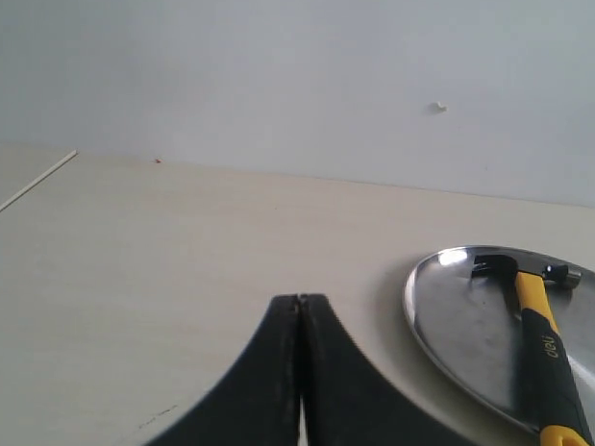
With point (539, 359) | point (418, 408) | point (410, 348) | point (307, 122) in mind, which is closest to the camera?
point (418, 408)

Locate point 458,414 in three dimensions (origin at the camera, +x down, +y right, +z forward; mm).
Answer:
(140, 117, 357)

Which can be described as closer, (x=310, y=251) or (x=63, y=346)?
(x=63, y=346)

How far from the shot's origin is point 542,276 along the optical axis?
50.1 centimetres

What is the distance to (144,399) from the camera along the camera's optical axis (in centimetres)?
34.2

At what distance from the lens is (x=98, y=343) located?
38.2 cm

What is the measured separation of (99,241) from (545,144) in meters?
0.586

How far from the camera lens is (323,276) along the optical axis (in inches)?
19.28

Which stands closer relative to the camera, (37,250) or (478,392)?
(478,392)

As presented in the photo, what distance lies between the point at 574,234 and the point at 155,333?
0.533 m

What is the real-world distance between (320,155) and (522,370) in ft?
1.269

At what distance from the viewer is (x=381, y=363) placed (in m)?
0.392

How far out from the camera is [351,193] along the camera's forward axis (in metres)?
0.669

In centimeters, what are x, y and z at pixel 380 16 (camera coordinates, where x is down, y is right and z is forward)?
(-25.2, 10.1, 57.3)

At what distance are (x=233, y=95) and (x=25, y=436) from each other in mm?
461

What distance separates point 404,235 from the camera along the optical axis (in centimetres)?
58.1

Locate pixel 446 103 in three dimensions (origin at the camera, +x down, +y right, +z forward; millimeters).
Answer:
(-160, 199, 630)

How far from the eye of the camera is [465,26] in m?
0.575

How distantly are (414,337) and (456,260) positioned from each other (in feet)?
0.439

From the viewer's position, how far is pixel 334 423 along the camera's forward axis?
0.066m

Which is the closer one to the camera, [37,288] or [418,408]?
[418,408]

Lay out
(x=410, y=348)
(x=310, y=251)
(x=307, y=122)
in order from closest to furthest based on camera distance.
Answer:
(x=410, y=348) < (x=310, y=251) < (x=307, y=122)

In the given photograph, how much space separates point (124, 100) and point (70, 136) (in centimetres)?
10.7
